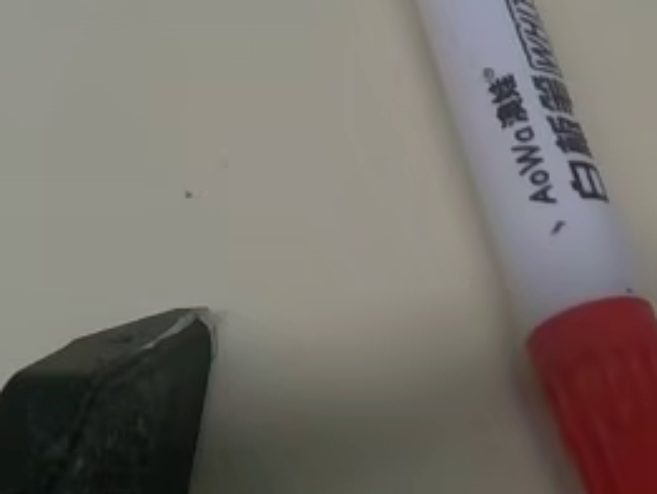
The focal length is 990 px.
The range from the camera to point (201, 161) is 12 cm.
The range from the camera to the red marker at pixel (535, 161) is 10 cm.
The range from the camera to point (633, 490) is 9 cm.
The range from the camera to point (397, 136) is 12 cm.
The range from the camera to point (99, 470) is 7 cm.
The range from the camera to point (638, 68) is 12 cm.
